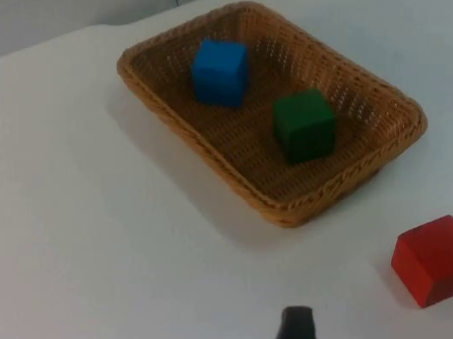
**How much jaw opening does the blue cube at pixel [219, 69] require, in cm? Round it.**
6 cm

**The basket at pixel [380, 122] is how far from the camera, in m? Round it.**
0.53 m

